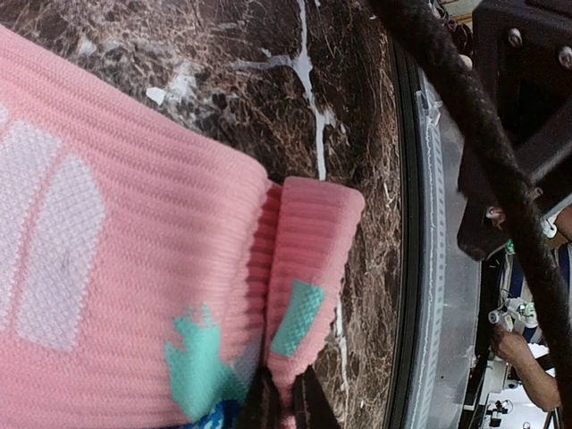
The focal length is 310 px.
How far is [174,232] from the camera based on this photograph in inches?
2.59

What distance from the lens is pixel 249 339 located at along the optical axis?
84 millimetres

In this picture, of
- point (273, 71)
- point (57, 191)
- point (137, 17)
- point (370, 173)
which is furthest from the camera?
point (370, 173)

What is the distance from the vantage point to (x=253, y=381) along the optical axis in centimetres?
7.9

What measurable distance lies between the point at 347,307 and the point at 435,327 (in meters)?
0.175

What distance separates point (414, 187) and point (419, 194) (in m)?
0.017

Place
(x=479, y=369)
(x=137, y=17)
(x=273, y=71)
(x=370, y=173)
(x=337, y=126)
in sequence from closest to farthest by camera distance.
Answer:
(x=137, y=17), (x=273, y=71), (x=337, y=126), (x=370, y=173), (x=479, y=369)

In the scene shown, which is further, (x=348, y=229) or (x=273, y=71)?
(x=273, y=71)

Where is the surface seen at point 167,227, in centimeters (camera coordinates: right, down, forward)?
(-2.5, 0.3, 6.5)

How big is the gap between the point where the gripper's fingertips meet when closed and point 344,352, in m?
0.058

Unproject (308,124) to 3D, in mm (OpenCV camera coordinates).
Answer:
(13, -39, 128)

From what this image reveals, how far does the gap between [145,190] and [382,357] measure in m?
0.175

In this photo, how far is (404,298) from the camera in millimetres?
201

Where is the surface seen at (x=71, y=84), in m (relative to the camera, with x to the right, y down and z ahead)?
(-0.045, -0.029, 0.052)

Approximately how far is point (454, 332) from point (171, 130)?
40.7cm

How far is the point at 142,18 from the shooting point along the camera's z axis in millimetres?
72

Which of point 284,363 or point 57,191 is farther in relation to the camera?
point 284,363

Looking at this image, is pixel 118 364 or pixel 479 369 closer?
pixel 118 364

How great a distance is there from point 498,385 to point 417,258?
2.767ft

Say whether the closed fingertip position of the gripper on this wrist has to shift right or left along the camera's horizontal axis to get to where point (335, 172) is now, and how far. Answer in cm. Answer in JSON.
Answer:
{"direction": "right", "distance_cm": 2.4}

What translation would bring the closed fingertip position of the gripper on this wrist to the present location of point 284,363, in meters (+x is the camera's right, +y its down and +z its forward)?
(-0.001, -0.012, -0.012)

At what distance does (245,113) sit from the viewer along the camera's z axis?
0.333 ft

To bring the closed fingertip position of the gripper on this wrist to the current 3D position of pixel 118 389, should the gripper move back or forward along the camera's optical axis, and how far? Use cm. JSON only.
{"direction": "back", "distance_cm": 4.0}

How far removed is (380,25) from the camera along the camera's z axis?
0.215 m

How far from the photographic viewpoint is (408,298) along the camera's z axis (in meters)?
0.208

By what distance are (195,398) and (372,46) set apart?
229 millimetres

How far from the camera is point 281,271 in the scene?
89mm
